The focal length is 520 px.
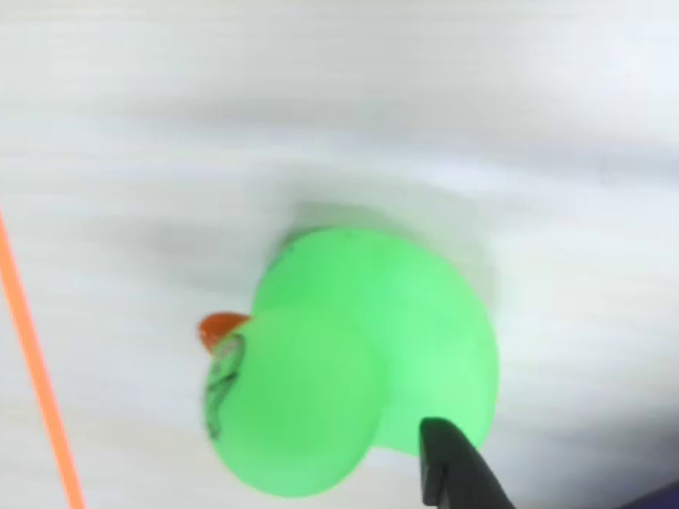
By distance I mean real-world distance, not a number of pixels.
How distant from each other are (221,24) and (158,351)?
0.338ft

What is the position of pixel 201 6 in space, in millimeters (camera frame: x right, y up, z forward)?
(-36, 65, 137)

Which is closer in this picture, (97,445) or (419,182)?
(419,182)

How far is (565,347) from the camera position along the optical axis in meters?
0.140

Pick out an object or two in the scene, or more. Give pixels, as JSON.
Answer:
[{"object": "green duck", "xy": [364, 360]}]

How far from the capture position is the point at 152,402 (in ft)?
0.583

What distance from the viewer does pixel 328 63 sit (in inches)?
5.25

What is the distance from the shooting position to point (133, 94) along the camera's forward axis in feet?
0.488

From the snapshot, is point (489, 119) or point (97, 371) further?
point (97, 371)

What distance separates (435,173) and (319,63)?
0.041 meters

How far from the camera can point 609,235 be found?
131 millimetres

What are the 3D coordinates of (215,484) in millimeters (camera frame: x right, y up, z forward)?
(-45, -84, 185)

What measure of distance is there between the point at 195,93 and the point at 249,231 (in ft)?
0.134

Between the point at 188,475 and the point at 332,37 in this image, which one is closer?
the point at 332,37

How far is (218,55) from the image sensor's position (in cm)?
14.0

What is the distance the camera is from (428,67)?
0.128 metres

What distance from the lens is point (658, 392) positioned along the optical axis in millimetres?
137

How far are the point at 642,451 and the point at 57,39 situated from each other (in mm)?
202
